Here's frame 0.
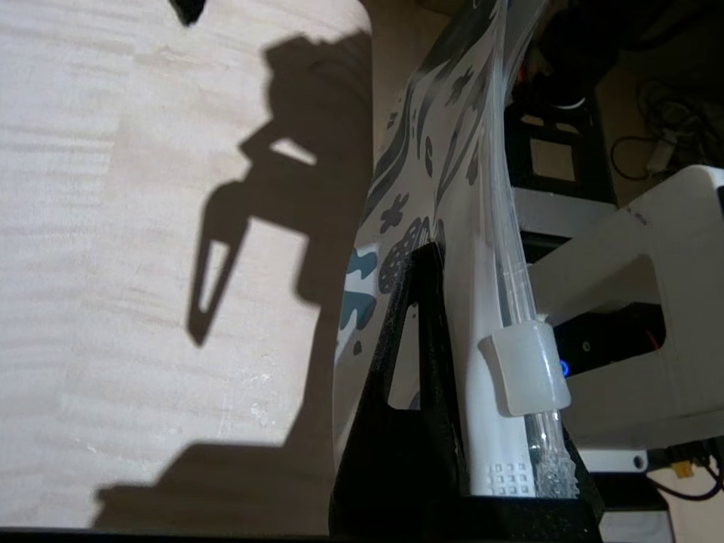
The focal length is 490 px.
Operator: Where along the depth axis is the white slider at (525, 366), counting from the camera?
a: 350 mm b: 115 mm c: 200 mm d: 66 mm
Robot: d
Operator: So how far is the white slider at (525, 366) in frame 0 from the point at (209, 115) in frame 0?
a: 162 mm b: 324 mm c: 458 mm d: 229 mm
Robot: d
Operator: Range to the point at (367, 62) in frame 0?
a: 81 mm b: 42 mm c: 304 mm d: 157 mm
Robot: c
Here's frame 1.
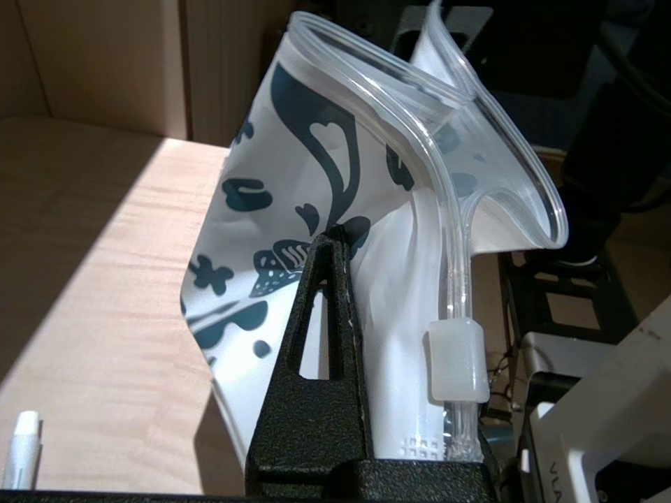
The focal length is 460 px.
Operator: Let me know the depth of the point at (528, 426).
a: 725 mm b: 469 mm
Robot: b
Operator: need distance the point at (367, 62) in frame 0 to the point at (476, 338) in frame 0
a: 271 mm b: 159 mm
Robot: a
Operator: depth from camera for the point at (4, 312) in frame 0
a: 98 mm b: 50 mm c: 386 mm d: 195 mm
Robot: d
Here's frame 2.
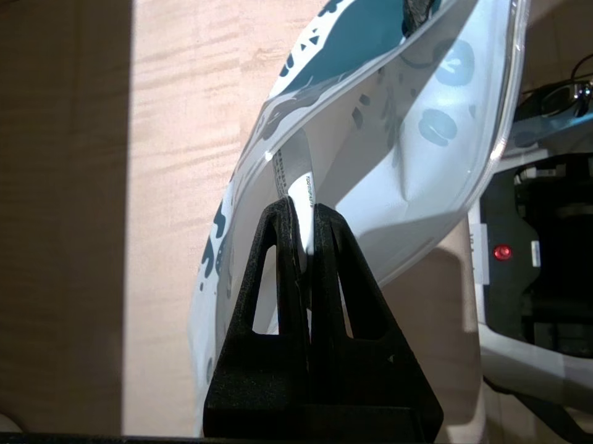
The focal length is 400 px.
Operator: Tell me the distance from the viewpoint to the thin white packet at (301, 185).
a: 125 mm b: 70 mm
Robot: a
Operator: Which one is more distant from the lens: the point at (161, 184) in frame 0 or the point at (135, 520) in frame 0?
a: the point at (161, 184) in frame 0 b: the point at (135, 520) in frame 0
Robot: a
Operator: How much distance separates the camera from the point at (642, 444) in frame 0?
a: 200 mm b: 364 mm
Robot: b
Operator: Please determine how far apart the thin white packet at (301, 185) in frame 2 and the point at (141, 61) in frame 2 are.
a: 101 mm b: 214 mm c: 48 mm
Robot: b
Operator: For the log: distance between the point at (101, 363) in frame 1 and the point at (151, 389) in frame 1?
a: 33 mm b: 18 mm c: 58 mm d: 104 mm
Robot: a
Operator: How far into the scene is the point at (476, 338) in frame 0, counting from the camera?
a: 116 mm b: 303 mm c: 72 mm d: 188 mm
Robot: c
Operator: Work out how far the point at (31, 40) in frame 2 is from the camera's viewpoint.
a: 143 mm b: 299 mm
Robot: b
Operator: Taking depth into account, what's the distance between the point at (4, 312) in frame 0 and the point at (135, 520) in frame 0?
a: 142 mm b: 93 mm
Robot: b
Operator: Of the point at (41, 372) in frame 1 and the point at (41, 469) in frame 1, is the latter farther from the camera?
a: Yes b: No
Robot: b
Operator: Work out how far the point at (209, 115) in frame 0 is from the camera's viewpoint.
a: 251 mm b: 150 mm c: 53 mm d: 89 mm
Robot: a
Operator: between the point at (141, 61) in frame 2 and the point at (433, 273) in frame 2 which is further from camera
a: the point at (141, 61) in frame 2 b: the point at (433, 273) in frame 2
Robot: a
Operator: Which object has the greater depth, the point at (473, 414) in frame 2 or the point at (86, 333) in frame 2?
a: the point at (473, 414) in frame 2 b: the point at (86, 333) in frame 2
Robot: b
